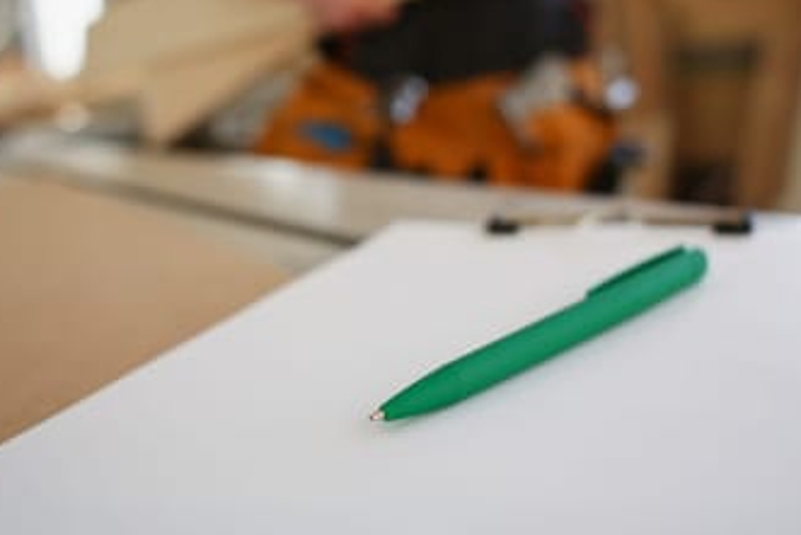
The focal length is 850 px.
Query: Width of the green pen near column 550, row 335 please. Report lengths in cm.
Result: 1.3 cm
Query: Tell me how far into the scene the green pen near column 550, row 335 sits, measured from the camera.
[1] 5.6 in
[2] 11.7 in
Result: [2] 11.7 in
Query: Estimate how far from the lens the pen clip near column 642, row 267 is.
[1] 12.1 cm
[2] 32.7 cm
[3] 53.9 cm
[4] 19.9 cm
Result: [2] 32.7 cm
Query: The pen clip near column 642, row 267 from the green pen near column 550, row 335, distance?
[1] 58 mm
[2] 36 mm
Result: [1] 58 mm
